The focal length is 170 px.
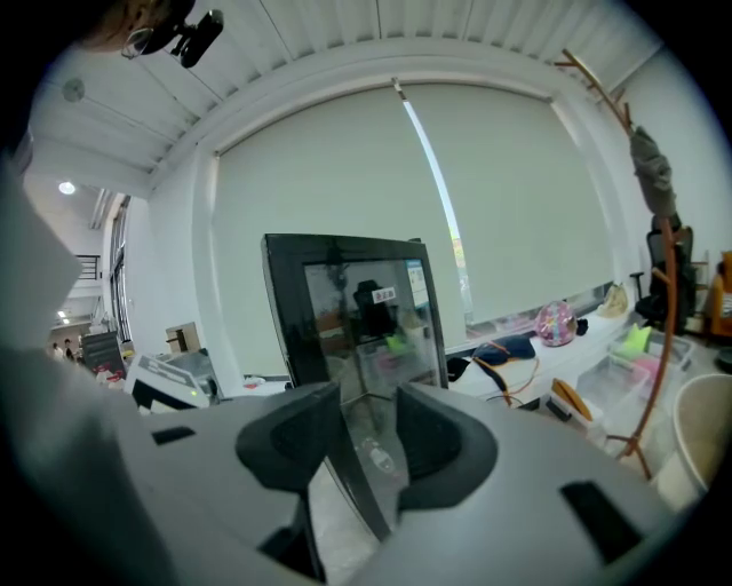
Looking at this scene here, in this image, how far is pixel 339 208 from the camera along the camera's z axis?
3.272 ft

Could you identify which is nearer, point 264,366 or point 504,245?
point 504,245

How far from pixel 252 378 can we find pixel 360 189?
161.7 cm

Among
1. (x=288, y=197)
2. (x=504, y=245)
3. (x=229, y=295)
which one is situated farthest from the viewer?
(x=229, y=295)

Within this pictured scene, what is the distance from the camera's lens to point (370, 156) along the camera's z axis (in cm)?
94.8

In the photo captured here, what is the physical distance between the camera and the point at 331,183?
98.9 cm

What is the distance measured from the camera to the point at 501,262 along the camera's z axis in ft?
2.986

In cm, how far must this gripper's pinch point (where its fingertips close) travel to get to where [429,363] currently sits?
35.6

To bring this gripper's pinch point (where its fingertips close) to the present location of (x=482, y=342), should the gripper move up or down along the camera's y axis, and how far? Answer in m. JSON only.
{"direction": "down", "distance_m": 0.277}

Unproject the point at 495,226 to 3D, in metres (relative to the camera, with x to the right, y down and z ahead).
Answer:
(0.810, -0.433, 0.895)

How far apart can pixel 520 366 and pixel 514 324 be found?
58.9cm

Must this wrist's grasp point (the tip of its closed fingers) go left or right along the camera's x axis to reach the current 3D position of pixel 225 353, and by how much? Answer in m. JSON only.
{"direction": "left", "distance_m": 1.097}

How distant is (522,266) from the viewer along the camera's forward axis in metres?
0.892

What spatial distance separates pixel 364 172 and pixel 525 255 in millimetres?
1183

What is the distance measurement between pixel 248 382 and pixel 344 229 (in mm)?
1407

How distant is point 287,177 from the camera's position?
1.017m

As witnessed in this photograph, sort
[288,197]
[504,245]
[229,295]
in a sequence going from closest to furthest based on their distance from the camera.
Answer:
[504,245], [288,197], [229,295]

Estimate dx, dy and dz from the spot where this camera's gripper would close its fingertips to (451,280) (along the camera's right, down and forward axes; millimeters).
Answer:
(507, -135, 857)

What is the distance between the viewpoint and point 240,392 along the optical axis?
1.086 metres

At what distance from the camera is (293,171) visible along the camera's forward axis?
3.308 feet

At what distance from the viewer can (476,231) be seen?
3.002ft

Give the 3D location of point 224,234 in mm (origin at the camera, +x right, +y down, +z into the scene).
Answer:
(-1134, -485, 1104)

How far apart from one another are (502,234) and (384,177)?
824 mm

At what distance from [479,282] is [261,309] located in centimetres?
145.6

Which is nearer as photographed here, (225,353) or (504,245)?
(504,245)

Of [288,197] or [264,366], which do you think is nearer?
[288,197]

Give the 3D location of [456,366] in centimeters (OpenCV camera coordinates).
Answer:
(52.1, 41.8, 89.2)
